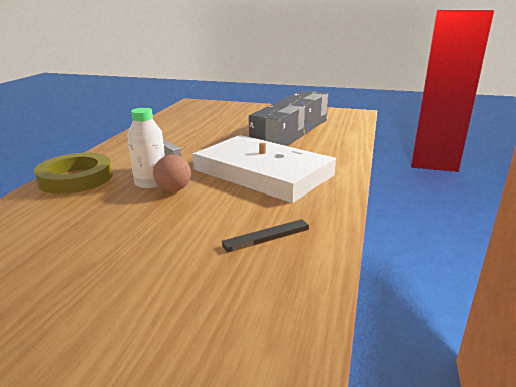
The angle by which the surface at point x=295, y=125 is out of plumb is 0 degrees.
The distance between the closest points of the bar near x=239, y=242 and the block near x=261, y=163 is 0.061 m.
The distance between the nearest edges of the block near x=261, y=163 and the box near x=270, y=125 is 0.019 m.
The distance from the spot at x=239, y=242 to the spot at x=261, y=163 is 0.197 m.
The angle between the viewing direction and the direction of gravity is 64 degrees.
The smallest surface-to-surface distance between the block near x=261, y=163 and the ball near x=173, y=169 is 0.048 m.
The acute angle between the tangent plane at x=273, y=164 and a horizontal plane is 0 degrees.
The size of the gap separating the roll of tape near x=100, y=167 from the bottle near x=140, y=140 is 0.044 m.
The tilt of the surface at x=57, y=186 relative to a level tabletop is 90 degrees.
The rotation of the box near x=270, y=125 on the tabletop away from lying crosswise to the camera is 60 degrees.
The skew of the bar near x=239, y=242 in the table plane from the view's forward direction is 63 degrees.
